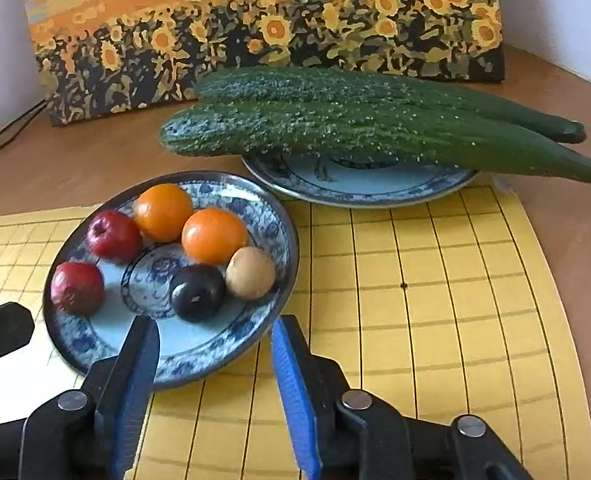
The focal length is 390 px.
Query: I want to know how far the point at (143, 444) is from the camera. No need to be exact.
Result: ~6 in.
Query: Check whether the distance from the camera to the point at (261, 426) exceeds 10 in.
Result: No.
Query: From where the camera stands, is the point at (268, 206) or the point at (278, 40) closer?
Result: The point at (268, 206).
